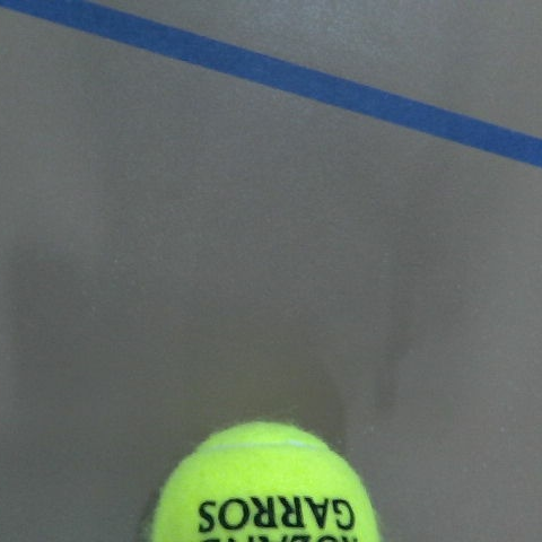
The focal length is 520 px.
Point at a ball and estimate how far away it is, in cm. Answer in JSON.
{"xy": [262, 480], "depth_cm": 14.4}
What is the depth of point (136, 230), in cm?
18.8
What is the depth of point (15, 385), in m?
0.188
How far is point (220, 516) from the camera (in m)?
0.139
